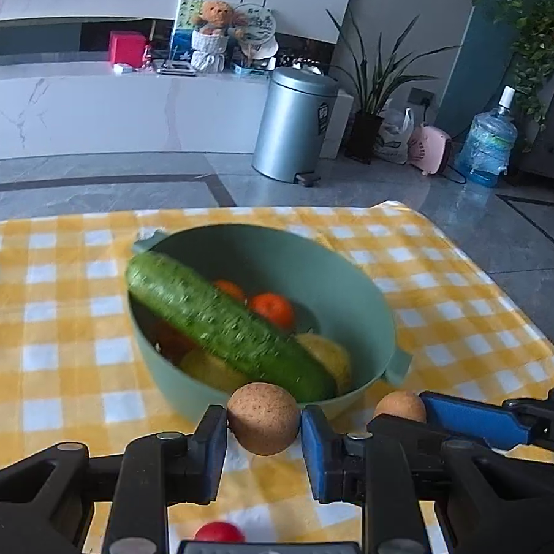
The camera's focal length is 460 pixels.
Keeping the cucumber where it is, which way must the green bowl near column 336, row 301 be moved to reach it, right or left?
left
To reach the potted plant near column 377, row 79, which way would the cucumber need to slide across the image, right or left?
right
Is the cucumber narrow enough to grasp if the fingers open to 0.05 m? (yes/no)
Yes
In this photo, would you say the potted plant is down or up from the cucumber?
up
Does moving the potted plant to where the cucumber is mean moving it farther from the camera or closer to the camera?
closer
Which way does the green bowl near column 336, row 301 have to go in the picture to reach the potted plant? Up or down?
up
For the green bowl near column 336, row 301 to reach the potted plant, which depth direction relative to the camera is needed: farther or closer?
farther
